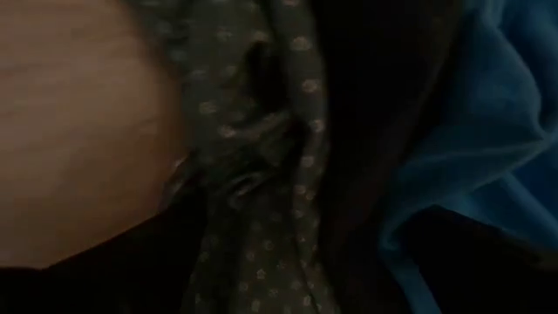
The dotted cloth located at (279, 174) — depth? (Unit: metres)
0.102 metres.
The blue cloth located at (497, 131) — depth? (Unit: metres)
0.089 metres.
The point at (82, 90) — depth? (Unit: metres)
0.097 metres.
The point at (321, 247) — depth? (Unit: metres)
0.101 metres.
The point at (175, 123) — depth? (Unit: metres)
0.107 metres.
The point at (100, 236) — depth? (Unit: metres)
0.096 metres.
